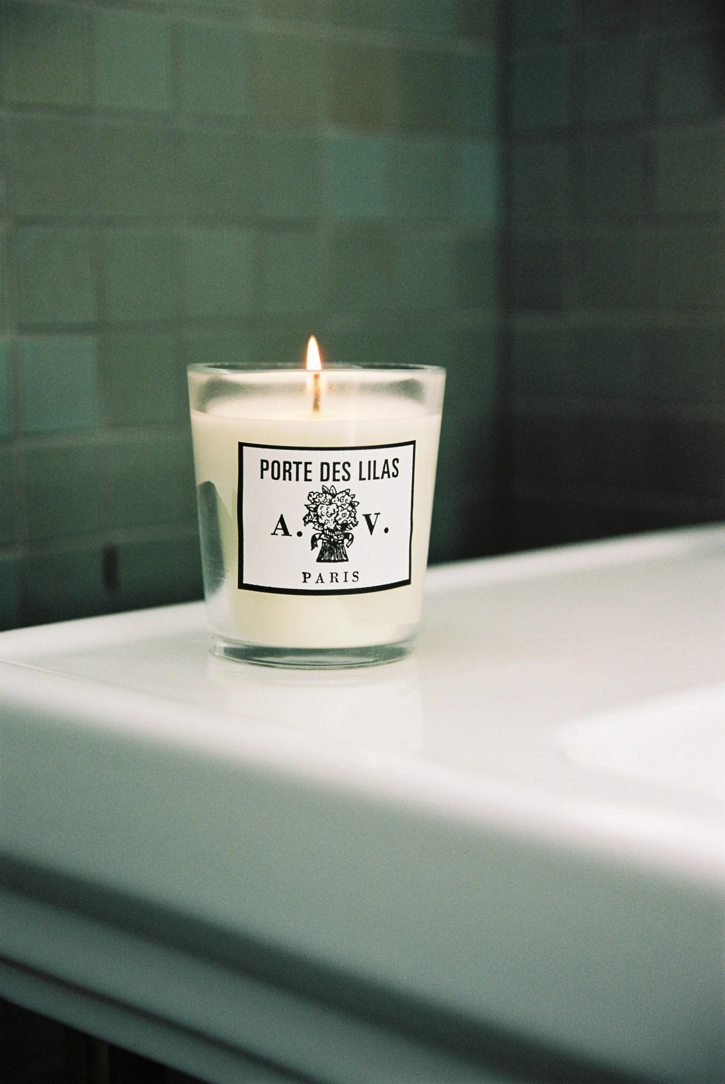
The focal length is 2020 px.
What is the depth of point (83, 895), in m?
0.599
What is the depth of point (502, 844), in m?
0.509
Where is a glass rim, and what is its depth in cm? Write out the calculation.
Pixel: (310, 372)
Opposite edges: (186, 367), (444, 367)
Apparent size = 444 - 186 = 258 px
Actual size ≈ 8.4 cm
Distance = focal length × actual size / apparent size = 2020 × 8.4 / 258 = 65.8 cm
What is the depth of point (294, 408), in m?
0.614
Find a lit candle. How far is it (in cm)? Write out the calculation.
Pixel: (316, 507)
Opposite edges: (309, 663), (316, 342)
Apparent size = √((316 - 309)² + (663 - 342)²) = 321 px
Actual size ≈ 9.8 cm
Distance = focal length × actual size / apparent size = 2020 × 9.8 / 321 = 61.7 cm
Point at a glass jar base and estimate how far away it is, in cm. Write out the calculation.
Pixel: (309, 655)
Opposite edges: (211, 653), (406, 655)
Apparent size = √((406 - 211)² + (655 - 653)²) = 195 px
Actual size ≈ 6.0 cm
Distance = focal length × actual size / apparent size = 2020 × 6.0 / 195 = 62.2 cm
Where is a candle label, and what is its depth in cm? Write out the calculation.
Pixel: (324, 518)
Opposite edges: (237, 525), (411, 510)
Apparent size = √((411 - 237)² + (525 - 510)²) = 175 px
Actual size ≈ 5.3 cm
Distance = focal length × actual size / apparent size = 2020 × 5.3 / 175 = 61.2 cm
